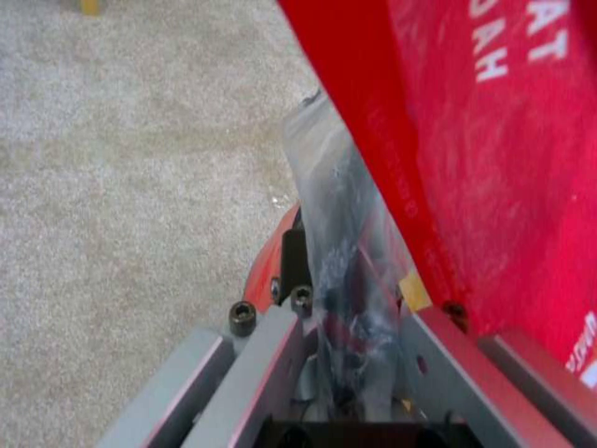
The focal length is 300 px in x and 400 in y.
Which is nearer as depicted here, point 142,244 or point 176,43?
point 142,244

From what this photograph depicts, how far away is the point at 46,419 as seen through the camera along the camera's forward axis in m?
0.298

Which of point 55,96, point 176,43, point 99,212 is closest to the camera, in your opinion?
point 99,212

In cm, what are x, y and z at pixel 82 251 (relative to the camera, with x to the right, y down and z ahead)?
(-26.7, 2.6, 37.4)

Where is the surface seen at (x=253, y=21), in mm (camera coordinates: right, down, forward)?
(-106, -363, 727)

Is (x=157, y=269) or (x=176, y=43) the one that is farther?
(x=176, y=43)

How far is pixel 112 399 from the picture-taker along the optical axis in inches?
12.73

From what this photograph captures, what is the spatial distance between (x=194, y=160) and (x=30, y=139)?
0.215 metres

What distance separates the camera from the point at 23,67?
0.457 meters

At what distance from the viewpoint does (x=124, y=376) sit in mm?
335

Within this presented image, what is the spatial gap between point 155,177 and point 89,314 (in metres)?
0.170

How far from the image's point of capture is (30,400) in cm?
29.9

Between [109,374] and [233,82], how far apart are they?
0.444m

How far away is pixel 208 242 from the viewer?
0.439 metres

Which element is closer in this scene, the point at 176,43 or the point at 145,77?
the point at 145,77

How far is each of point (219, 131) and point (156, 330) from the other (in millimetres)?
281

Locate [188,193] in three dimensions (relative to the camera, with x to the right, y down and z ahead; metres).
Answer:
(-0.167, -0.034, 0.462)

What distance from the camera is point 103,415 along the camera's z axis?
31.5 cm

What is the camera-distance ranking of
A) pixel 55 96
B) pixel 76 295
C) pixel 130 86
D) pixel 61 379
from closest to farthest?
pixel 61 379 → pixel 76 295 → pixel 55 96 → pixel 130 86

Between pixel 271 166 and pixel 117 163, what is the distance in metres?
0.240

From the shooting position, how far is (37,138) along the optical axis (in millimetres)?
416

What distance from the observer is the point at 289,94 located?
0.654 m

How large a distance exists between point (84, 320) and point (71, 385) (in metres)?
0.053
